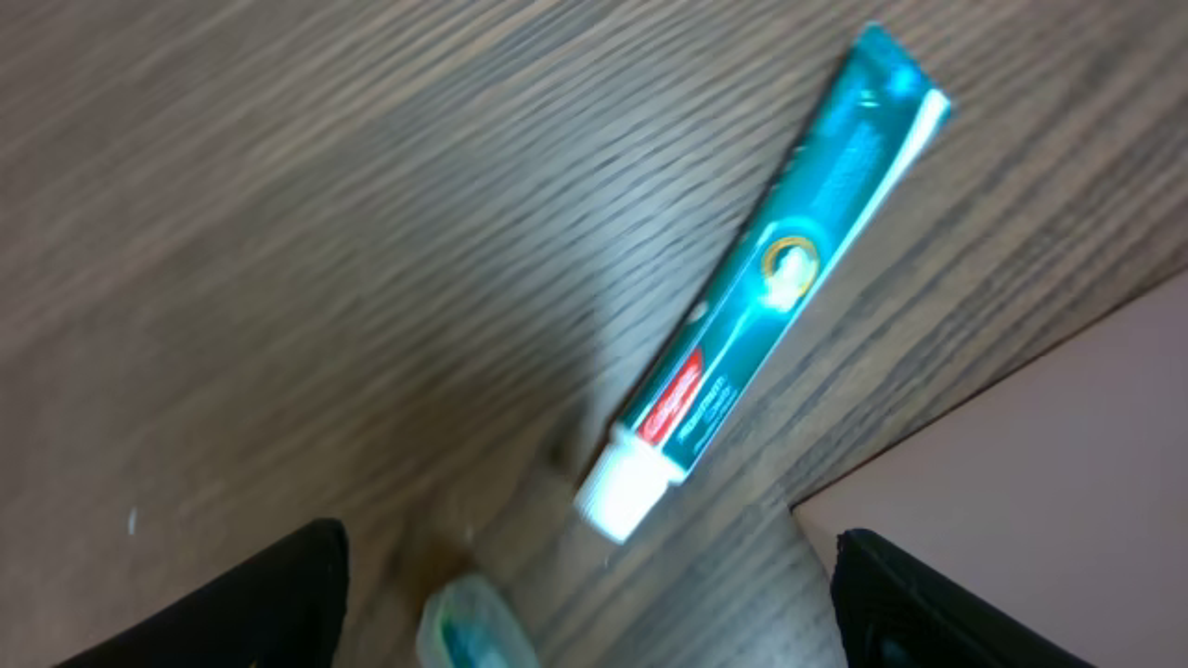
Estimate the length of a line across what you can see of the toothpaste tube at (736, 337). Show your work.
Real size ≈ 14.6 cm
Edge pixels: (609, 536), (913, 61)
Size in pixels = sqrt((913 - 609)^2 + (536 - 61)^2) = 564 px
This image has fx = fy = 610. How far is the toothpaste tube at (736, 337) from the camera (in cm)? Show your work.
Depth = focal length * real size / size in pixels = 610 * 14.6 / 564 = 15.8 cm
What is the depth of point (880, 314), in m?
0.167
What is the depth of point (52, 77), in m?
0.152
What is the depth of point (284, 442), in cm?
15.7
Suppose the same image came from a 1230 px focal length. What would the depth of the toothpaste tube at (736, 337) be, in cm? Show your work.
Depth = focal length * real size / size in pixels = 1230 * 14.6 / 564 = 31.8 cm
